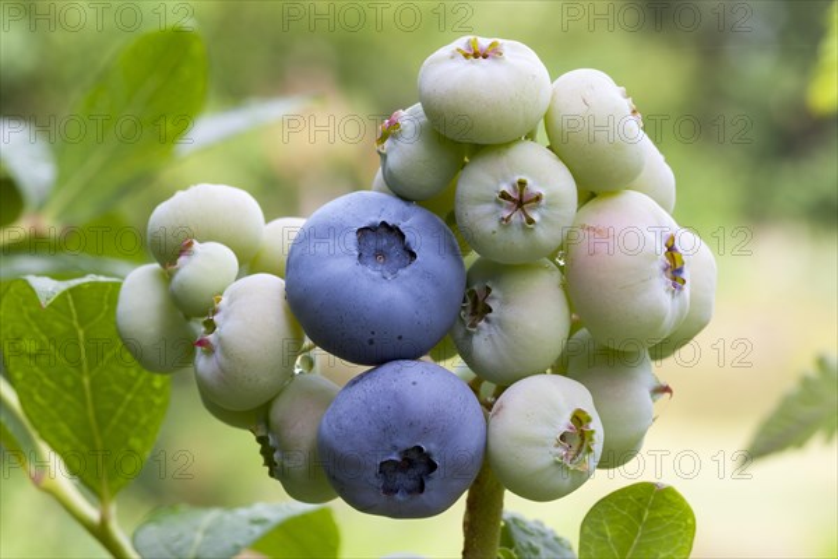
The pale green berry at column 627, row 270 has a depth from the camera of 14.2 cm.
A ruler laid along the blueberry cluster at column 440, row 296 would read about 4.9 cm.
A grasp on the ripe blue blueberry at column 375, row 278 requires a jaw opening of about 1.5 cm.
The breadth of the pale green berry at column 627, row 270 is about 1.4 cm.
